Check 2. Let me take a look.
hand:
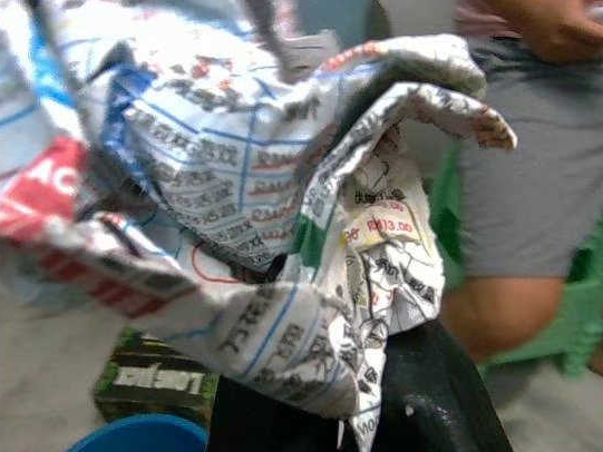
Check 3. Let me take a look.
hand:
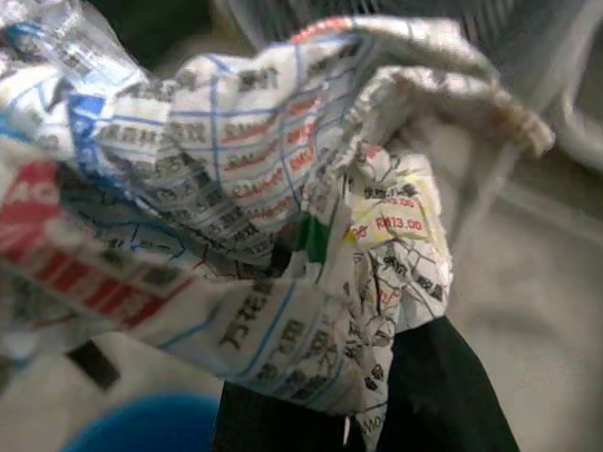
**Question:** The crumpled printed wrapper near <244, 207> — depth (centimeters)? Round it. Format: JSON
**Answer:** {"result_cm": 6}

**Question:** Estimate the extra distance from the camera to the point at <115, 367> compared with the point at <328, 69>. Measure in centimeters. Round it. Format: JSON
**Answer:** {"result_cm": 68}

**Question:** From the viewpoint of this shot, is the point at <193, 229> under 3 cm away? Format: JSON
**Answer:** {"result": false}

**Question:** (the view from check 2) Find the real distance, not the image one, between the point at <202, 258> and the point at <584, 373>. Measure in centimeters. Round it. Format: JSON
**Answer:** {"result_cm": 115}

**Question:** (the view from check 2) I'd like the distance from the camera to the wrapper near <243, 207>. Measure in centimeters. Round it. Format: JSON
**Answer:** {"result_cm": 6}

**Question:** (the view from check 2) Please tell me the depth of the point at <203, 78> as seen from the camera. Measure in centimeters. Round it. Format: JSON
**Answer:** {"result_cm": 6}

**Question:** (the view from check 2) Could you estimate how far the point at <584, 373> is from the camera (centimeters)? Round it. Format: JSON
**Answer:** {"result_cm": 97}

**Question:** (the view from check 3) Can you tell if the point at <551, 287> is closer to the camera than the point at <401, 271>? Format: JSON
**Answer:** {"result": false}

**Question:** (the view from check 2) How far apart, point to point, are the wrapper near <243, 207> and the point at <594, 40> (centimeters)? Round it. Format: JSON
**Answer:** {"result_cm": 62}

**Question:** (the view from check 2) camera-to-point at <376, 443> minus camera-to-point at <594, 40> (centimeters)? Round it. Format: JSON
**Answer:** {"result_cm": -47}

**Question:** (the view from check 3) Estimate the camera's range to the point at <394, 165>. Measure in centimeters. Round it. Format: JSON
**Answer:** {"result_cm": 7}

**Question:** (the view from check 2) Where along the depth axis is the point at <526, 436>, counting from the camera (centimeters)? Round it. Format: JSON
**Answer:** {"result_cm": 87}

